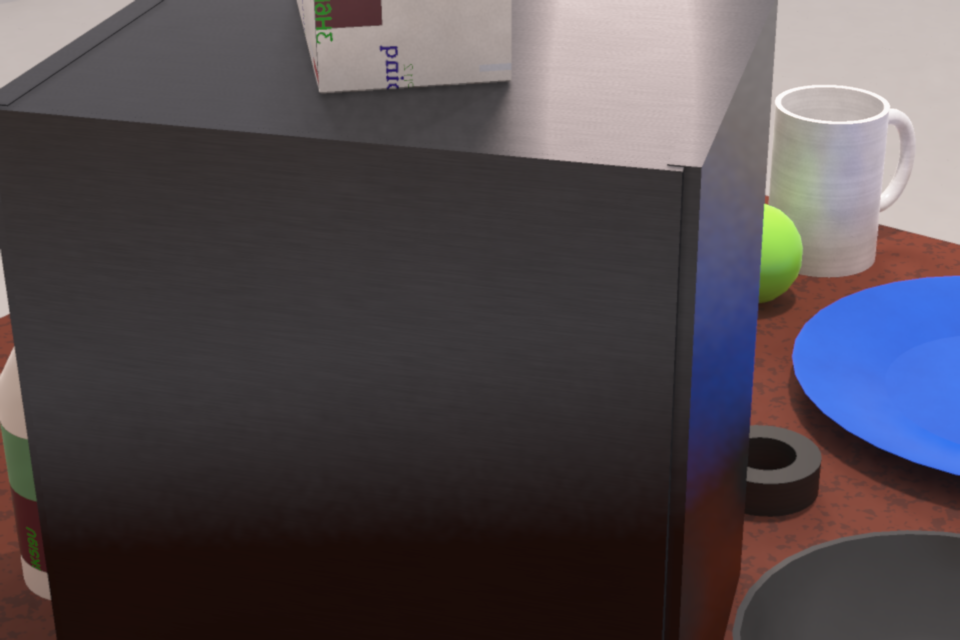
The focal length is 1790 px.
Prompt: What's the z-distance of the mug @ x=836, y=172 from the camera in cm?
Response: 108.0 cm

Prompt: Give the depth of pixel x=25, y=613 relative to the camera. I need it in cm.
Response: 80.6 cm

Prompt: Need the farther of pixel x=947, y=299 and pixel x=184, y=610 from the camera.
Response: Pixel x=947, y=299

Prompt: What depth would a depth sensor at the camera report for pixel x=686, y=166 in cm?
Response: 54.2 cm

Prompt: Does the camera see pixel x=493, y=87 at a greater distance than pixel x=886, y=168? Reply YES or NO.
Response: NO

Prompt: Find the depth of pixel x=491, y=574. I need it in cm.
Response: 62.4 cm

